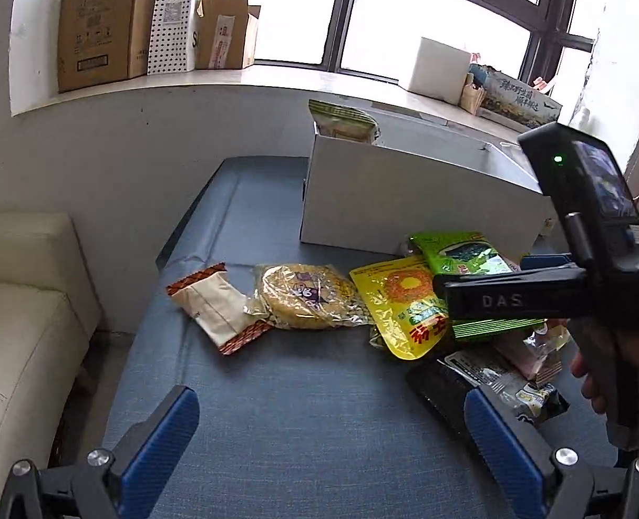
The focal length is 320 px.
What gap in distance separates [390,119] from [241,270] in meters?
0.327

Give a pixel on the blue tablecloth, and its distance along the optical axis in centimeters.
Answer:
(298, 430), 18.7 centimeters

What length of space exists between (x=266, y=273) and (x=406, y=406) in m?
0.156

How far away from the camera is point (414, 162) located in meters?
0.293

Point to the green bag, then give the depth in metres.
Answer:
(466, 254), 0.282 metres

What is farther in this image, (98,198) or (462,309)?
(98,198)

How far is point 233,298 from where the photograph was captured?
0.248 metres

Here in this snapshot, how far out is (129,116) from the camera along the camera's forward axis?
47.5cm

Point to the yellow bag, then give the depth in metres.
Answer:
[403, 304], 0.253 metres

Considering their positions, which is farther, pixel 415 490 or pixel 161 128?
pixel 161 128

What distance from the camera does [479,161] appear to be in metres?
0.482

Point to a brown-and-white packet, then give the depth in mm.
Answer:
(217, 307), 238 mm

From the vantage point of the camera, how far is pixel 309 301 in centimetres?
24.9

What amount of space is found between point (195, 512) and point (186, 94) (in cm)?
56.5

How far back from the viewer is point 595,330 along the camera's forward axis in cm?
11.2

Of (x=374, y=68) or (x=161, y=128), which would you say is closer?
(x=161, y=128)

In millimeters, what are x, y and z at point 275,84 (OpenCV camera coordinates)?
(-78, -300, 492)

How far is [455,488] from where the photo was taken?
0.524 feet

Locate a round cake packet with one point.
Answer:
(306, 296)

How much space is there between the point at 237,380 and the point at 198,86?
1.569ft

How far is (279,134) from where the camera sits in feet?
1.734

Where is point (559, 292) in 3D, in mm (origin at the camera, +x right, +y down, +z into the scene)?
(115, 13, 124)
